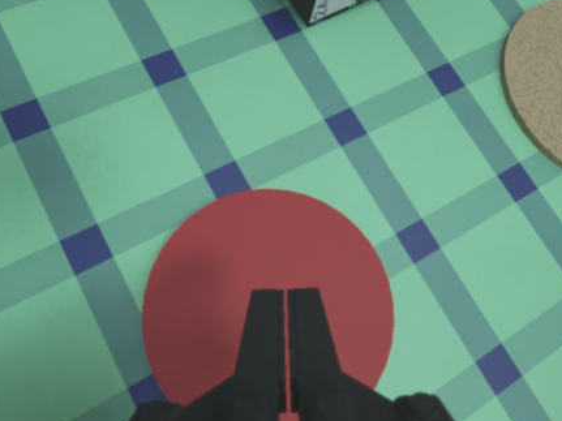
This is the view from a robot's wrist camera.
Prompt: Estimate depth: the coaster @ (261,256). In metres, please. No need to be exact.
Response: about 0.16 m

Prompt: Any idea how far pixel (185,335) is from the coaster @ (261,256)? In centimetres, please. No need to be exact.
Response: about 4 cm

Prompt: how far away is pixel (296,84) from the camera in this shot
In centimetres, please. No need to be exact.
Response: about 19 cm

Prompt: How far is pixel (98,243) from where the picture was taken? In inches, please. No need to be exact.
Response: about 6 in

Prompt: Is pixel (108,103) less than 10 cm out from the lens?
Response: no

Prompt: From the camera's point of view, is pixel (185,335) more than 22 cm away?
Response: no

